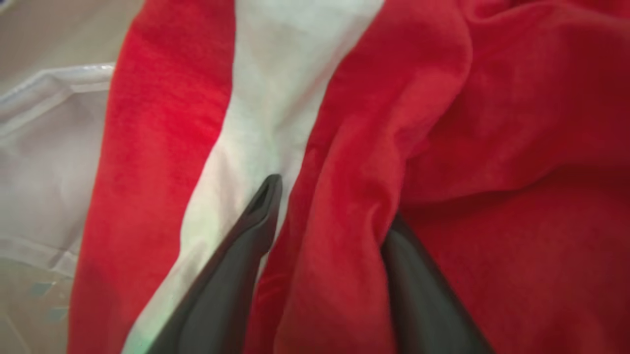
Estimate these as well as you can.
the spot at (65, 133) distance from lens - 8.7 cm
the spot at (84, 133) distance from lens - 9.2 cm
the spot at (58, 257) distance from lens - 9.6 cm
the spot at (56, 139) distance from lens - 8.6 cm
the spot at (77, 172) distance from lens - 9.3 cm
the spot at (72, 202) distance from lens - 9.4 cm
